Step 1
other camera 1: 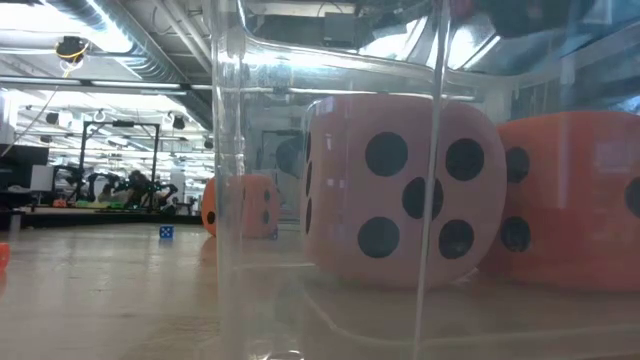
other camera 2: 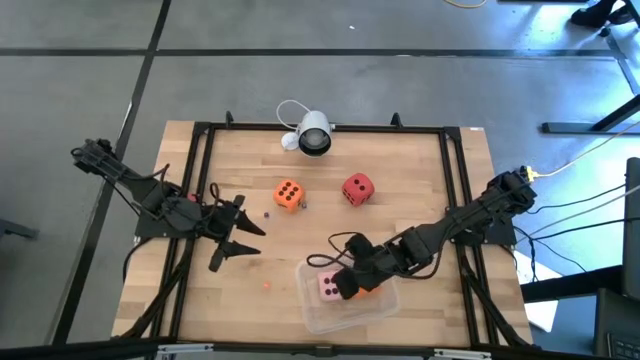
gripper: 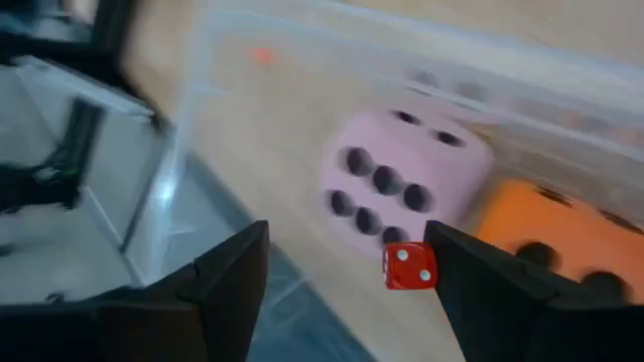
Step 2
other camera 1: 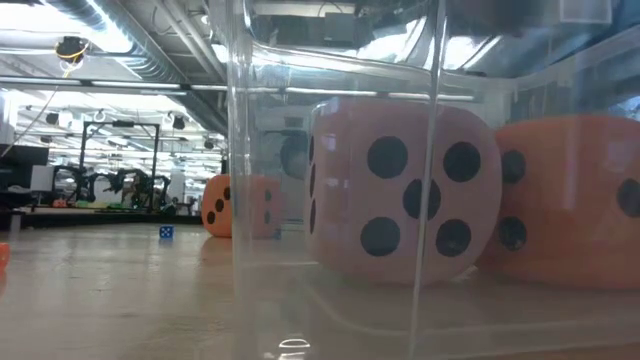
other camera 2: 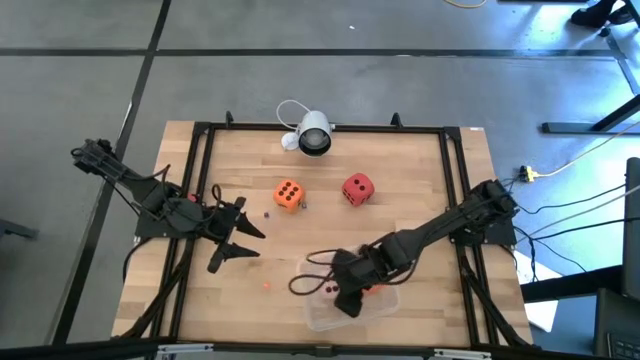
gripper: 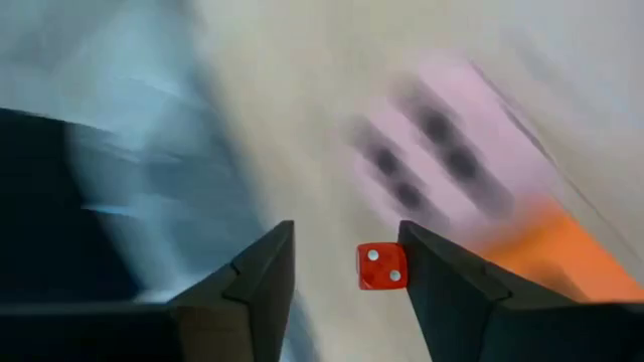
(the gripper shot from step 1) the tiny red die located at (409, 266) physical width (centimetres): 1.5
